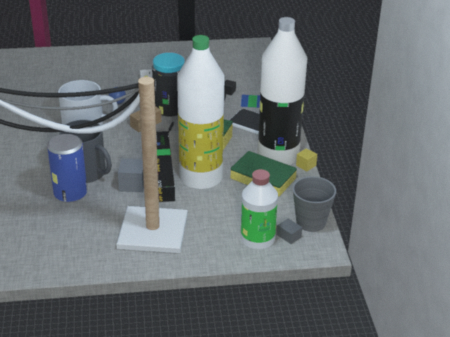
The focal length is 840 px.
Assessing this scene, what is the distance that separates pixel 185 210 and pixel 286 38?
379mm

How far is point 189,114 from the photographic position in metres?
1.575

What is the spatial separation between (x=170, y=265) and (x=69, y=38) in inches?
101.91

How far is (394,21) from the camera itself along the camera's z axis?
6.923 feet

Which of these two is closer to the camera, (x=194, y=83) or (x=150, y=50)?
(x=194, y=83)

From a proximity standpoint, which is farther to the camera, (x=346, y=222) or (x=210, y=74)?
(x=346, y=222)

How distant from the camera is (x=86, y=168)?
1.661 meters

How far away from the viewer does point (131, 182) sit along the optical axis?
1.648m

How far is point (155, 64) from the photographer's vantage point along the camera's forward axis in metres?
1.824

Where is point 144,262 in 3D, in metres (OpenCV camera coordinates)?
(-0.144, 0.168, 1.497)

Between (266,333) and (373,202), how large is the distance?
488 mm

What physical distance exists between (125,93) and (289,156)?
0.432 m

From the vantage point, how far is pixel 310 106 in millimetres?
3435

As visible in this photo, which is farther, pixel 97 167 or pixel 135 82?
pixel 135 82

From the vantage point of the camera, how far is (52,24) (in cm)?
399.4

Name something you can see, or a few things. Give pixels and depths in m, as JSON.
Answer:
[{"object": "sponge", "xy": [258, 161], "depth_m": 1.704}, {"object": "cup", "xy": [311, 210], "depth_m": 1.531}]

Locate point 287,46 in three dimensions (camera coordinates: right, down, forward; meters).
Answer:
(0.119, -0.233, 1.596)

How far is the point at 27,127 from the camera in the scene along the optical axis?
1444mm
